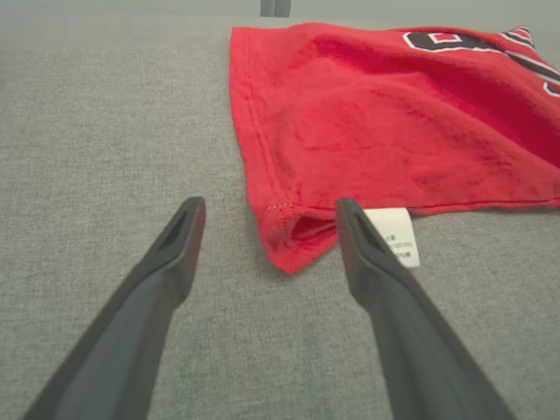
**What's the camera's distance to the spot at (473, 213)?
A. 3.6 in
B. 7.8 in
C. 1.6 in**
B

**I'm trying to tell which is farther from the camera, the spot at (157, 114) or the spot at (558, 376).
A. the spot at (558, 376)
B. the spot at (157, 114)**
B

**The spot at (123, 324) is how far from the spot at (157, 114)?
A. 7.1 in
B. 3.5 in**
A

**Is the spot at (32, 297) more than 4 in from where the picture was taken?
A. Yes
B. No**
A

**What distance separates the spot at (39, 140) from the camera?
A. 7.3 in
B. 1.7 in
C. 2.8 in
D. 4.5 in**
A

